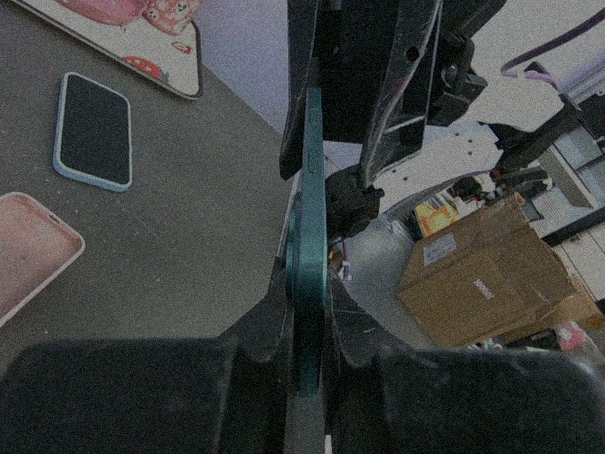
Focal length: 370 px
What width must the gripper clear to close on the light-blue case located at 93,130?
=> 7.9cm
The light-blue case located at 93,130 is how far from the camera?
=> 40.5cm
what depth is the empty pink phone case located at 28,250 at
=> 30.6cm
